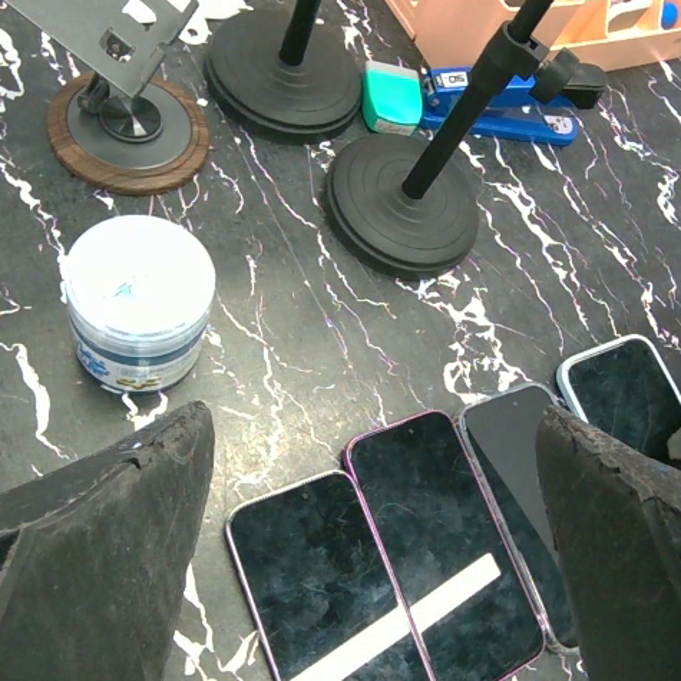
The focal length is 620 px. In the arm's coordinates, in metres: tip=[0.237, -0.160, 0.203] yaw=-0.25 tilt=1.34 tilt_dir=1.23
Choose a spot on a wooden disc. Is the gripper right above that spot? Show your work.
Wooden disc: pixel (134, 182)
Spot straight below the gripper: (243, 528)
Gap right in the picture ≈ -0.082 m
Gap up in the picture ≈ 0.194 m
Picture right, in the arm's axes = (cos(yaw), sin(yaw)) = (cos(-0.25), sin(-0.25)) = (0.969, -0.247)
Picture up, in the arm's axes = (-sin(yaw), cos(yaw)) = (0.247, 0.969)
Move = gap right * picture right + gap up * picture up = -0.082 * (0.969, -0.247) + 0.194 * (0.247, 0.969) = (-0.032, 0.208) m
Target = tip + move = (0.237, -0.160) + (-0.032, 0.208) = (0.205, 0.048) m
Length of the move = sqrt((-0.032)^2 + 0.208^2) = 0.210 m
Lined up (within 0.02 m)? 0.210 >= 0.02, so no
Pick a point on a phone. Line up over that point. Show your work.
Phone: pixel (459, 584)
Spot straight below the gripper: (243, 528)
Gap right in the picture ≈ 0.117 m
Gap up in the picture ≈ -0.023 m
Picture right, in the arm's axes = (cos(yaw), sin(yaw)) = (cos(-0.25), sin(-0.25)) = (0.969, -0.247)
Picture up, in the arm's axes = (-sin(yaw), cos(yaw)) = (0.247, 0.969)
Move = gap right * picture right + gap up * picture up = 0.117 * (0.969, -0.247) + (-0.023) * (0.247, 0.969) = (0.108, -0.051) m
Target = tip + move = (0.237, -0.160) + (0.108, -0.051) = (0.345, -0.211) m
Length of the move = sqrt(0.108^2 + (-0.051)^2) = 0.119 m
Lined up before moving (within 0.02 m)? 0.119 >= 0.02, so no
